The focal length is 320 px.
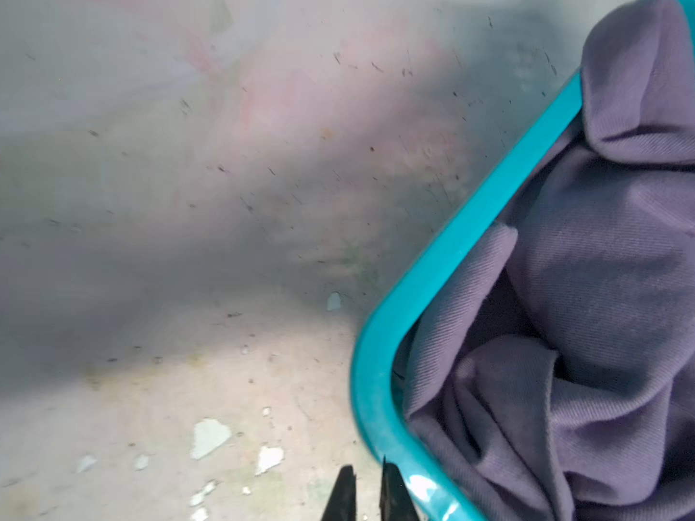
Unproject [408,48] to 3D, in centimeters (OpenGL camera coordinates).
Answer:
(4.8, 15.1, -25.1)

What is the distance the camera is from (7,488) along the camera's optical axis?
15.0 centimetres

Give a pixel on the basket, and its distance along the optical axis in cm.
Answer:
(466, 216), 13.3 cm

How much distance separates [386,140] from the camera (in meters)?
0.234

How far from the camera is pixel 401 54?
0.248 meters

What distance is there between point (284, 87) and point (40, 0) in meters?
0.119

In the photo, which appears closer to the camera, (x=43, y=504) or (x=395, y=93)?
(x=43, y=504)

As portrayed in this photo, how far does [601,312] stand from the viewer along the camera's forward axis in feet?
0.478

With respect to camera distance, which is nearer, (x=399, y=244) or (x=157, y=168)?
(x=157, y=168)

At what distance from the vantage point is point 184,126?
0.192 m

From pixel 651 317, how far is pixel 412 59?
0.726 feet

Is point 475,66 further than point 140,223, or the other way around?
point 475,66

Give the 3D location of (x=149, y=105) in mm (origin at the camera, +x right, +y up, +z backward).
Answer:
(-106, 78, -188)

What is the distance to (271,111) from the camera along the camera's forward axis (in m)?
0.209

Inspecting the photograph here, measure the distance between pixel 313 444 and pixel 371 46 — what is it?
0.256 meters

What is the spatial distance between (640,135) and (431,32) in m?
0.169

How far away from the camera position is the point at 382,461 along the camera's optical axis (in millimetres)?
113

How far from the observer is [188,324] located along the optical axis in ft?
0.590
